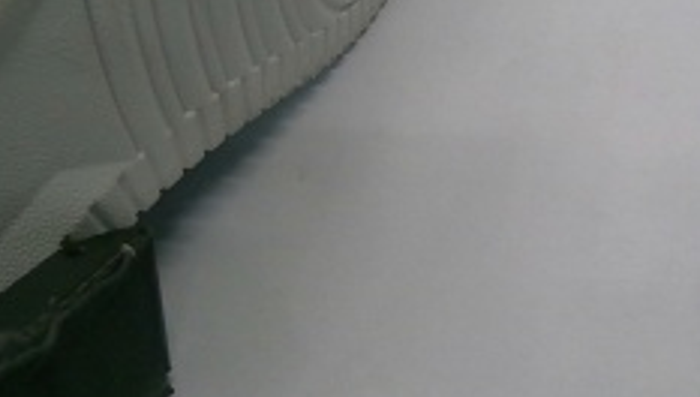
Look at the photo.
The estimated depth of pixel column 512, row 272 from the camera is 11.0 cm.
Given pixel column 695, row 34 and pixel column 136, row 335, the farther one from the lens is pixel column 695, row 34.
In the real scene, pixel column 665, row 184 and pixel column 698, row 184 are separated by 0.6 cm, point to point.
The camera sees pixel column 193, row 254 at a depth of 11.8 cm.
The range from the camera to pixel column 698, row 184 is 11.8 cm.
